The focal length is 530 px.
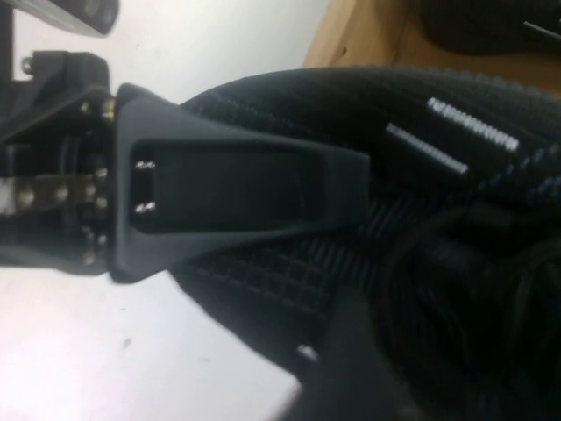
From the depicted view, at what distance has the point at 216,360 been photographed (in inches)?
16.39

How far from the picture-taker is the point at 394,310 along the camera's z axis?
0.449ft

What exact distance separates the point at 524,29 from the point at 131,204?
30.9 centimetres

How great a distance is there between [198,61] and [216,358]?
0.961 feet

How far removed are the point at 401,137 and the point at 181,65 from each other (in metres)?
0.436

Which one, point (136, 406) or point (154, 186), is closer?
point (154, 186)

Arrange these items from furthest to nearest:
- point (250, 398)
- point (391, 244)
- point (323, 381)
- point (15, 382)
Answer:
1. point (15, 382)
2. point (250, 398)
3. point (391, 244)
4. point (323, 381)

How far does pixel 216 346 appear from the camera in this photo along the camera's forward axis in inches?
16.55

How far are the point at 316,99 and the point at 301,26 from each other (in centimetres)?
37.3

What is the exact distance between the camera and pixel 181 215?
0.159m

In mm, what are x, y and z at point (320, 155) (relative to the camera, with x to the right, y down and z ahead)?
(14, -18, 155)

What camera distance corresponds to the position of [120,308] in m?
0.466

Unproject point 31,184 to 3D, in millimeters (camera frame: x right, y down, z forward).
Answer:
(-56, -7, 124)

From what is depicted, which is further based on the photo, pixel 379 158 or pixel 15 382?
pixel 15 382

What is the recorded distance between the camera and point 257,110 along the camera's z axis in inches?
6.37

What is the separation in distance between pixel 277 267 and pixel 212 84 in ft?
1.278

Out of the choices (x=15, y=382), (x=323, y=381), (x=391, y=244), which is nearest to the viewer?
(x=323, y=381)

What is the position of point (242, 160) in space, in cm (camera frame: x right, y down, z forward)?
(-0.9, -1.7, 15.7)

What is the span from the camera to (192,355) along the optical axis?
0.425 m

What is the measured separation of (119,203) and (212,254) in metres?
0.030

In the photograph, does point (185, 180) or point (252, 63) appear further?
point (252, 63)

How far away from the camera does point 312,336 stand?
15.3 centimetres

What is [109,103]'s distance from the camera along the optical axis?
0.172m
